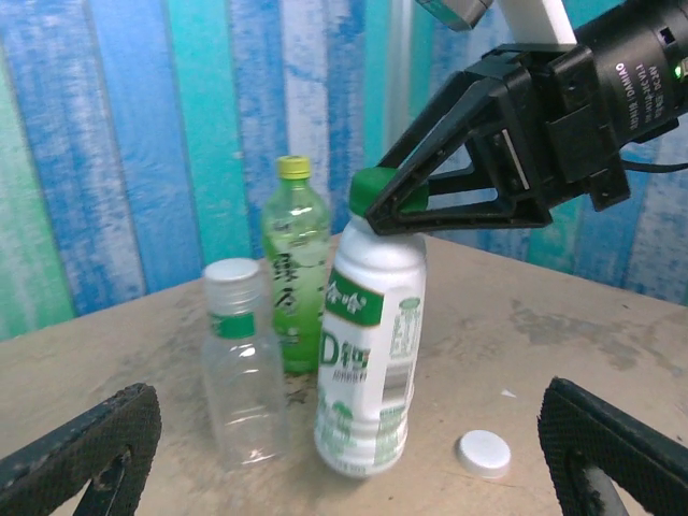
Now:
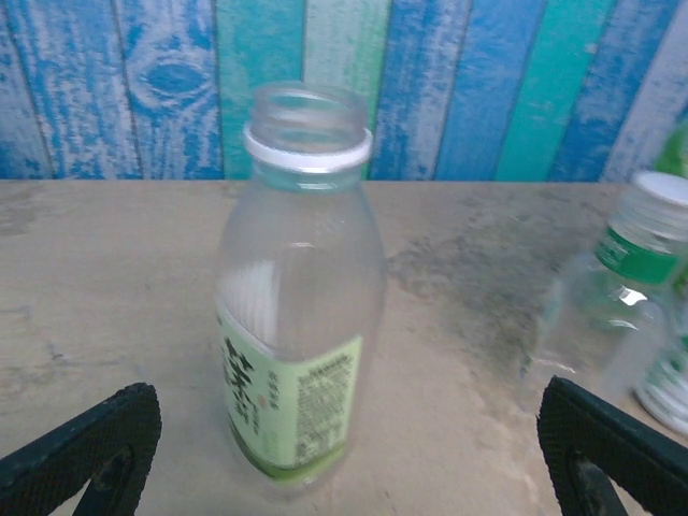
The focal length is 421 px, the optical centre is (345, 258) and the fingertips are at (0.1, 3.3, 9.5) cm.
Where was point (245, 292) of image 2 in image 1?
out of view
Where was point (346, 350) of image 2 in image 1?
out of view
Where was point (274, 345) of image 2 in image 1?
out of view
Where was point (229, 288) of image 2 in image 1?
out of view
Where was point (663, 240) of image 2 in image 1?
[242, 305]
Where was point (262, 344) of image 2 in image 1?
out of view
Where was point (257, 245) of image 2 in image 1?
out of view
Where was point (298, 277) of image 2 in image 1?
out of view
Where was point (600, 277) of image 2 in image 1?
[217, 346]
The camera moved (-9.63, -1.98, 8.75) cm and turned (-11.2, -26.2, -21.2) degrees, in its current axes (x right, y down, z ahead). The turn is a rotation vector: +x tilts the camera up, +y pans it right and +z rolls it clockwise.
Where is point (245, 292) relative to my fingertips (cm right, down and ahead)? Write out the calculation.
In image 1: out of view, so can't triangulate
Depth ≈ 14.5 cm
Right of the camera = (x - centre x) × depth / focal length = (245 - 345) × 14.5 / 421 = -3.4 cm
Down from the camera = (y - centre y) × depth / focal length = (292 - 258) × 14.5 / 421 = 1.2 cm
From the fingertips = (right, down, depth) - fingertips = (-3.4, 1.2, 14.5) - (0.1, 3.3, 9.5) = (-3.5, -2.1, 5.0) cm
Is that point where the fingertips would close? no
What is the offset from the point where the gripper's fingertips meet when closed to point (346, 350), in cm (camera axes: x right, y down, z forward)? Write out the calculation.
In image 1: out of view, so can't triangulate
Depth ≈ 16.0 cm
Right of the camera = (x - centre x) × depth / focal length = (346 - 345) × 16.0 / 421 = 0.0 cm
Down from the camera = (y - centre y) × depth / focal length = (350 - 258) × 16.0 / 421 = 3.5 cm
From the fingertips = (right, down, depth) - fingertips = (0.0, 3.5, 16.0) - (0.1, 3.3, 9.5) = (-0.1, 0.2, 6.5) cm
Is that point where the fingertips would close? no
